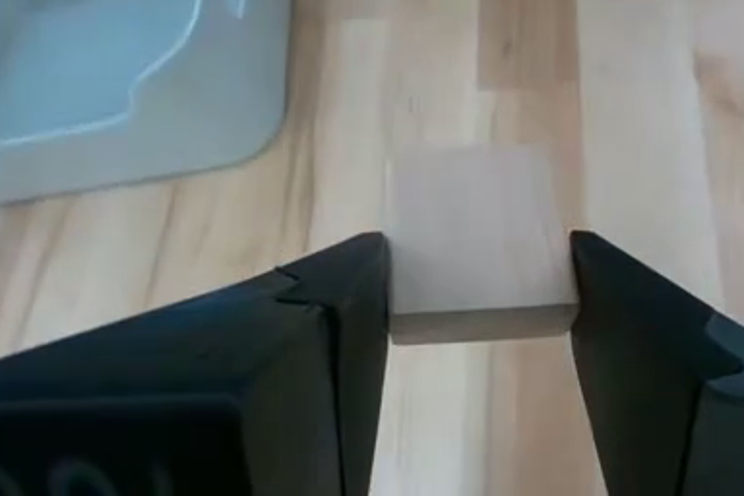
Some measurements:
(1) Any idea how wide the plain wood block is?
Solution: 2.8 cm
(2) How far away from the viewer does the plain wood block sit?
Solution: 9.9 cm
